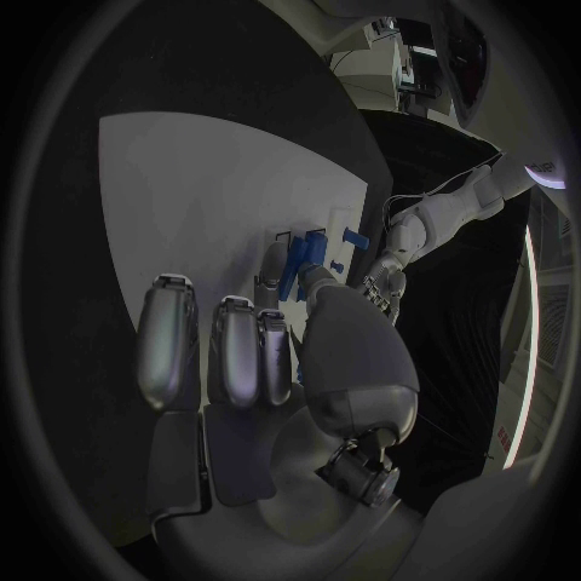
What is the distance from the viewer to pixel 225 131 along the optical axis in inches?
3.57

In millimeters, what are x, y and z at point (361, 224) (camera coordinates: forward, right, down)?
(371, 187, -130)

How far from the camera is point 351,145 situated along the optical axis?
0.731 feet

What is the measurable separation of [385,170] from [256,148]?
0.52m

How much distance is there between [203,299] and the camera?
126mm

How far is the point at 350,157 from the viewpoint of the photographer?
23.1 centimetres

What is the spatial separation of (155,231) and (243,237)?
0.07 metres

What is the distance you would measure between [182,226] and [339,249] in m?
0.27

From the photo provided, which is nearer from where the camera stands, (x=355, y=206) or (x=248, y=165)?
(x=248, y=165)

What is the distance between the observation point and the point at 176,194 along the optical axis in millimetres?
83

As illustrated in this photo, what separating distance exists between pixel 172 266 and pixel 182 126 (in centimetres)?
7.5

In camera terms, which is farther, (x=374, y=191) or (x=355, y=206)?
(x=374, y=191)

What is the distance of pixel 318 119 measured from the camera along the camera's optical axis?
15.1 centimetres

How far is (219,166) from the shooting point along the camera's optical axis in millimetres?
98

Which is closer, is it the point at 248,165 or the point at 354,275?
the point at 248,165

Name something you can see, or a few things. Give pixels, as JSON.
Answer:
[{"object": "block", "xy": [314, 248]}]

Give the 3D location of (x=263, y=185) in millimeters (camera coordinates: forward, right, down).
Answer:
(132, -20, -74)

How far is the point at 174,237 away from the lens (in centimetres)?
9.2
